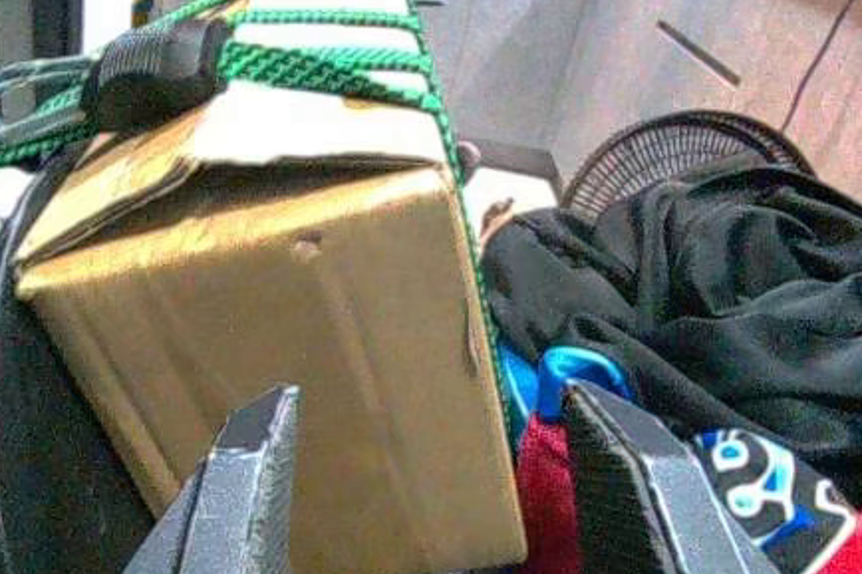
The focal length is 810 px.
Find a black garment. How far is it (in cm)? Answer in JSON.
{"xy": [751, 298], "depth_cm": 34.0}
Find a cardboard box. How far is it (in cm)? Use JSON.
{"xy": [271, 239], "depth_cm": 19.5}
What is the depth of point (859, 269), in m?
0.33
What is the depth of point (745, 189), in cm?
37.6
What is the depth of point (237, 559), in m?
0.07
